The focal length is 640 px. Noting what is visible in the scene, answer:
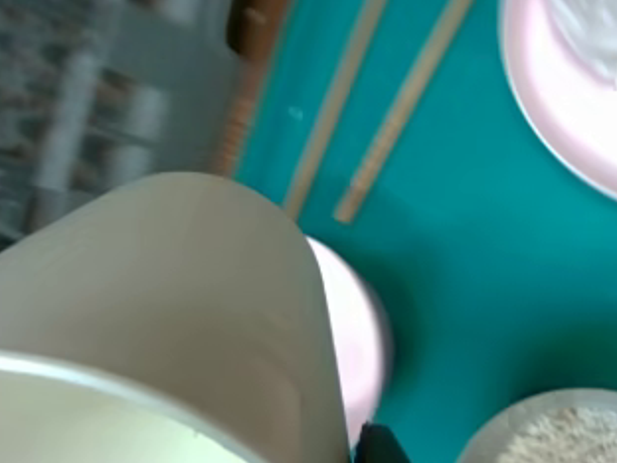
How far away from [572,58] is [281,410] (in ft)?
0.894

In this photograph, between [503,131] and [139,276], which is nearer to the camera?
[139,276]

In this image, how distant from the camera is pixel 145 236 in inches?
3.79

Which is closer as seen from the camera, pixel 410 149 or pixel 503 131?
pixel 503 131

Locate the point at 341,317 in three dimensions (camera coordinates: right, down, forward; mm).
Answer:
(16, 42, 314)

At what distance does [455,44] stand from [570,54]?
59 millimetres

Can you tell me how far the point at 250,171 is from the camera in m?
0.368

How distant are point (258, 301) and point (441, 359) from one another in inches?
9.73

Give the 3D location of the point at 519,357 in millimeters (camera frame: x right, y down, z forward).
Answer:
(101, 60, 302)

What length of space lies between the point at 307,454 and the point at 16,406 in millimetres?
69

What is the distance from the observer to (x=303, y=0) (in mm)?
357

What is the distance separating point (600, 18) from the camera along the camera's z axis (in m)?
0.286

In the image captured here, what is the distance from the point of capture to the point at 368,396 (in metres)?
0.292

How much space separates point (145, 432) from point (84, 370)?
0.241 ft

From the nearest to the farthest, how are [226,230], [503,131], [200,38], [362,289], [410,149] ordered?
[226,230] → [362,289] → [503,131] → [410,149] → [200,38]

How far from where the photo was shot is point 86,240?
0.091m

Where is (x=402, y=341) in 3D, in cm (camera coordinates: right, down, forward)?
(4.9, 5.6, 32.8)

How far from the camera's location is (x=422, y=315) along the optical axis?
325 mm

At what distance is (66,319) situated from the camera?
0.216 feet

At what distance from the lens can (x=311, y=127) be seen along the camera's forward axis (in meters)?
0.361

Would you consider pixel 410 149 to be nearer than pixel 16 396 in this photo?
No

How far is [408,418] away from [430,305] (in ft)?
0.192

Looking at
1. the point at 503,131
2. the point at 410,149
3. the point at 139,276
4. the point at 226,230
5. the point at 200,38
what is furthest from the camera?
the point at 200,38
